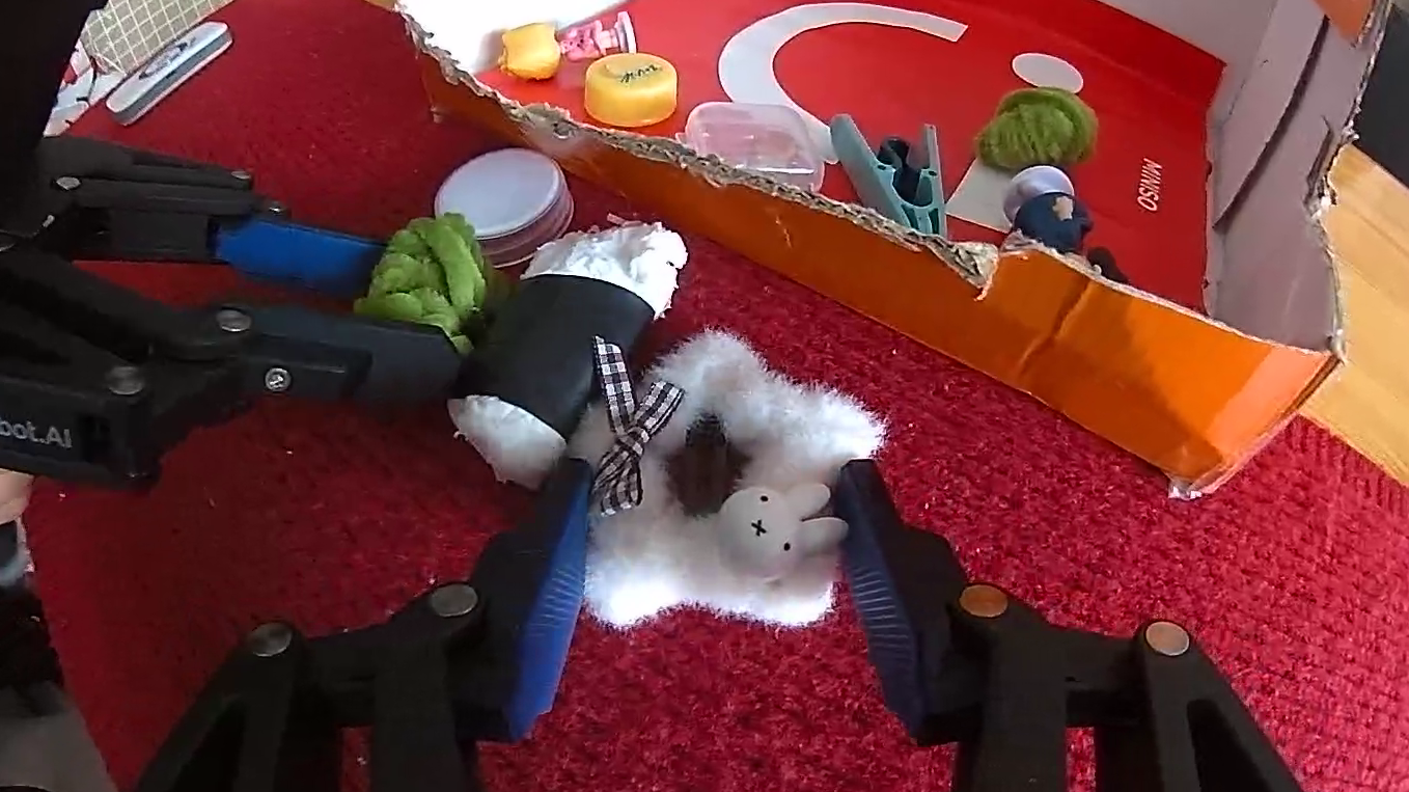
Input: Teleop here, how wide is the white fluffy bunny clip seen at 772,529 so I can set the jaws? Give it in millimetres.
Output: 19 millimetres.
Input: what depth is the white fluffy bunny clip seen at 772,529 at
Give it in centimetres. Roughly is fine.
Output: 10 centimetres.
